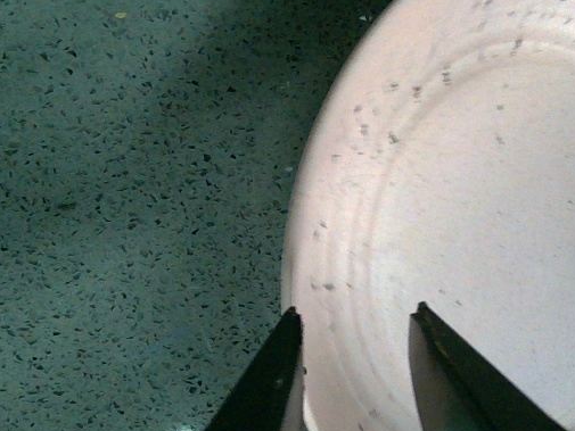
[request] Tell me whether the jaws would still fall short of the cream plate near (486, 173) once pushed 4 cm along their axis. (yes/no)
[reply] yes
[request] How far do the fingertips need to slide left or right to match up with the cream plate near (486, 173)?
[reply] right by 6.0 cm
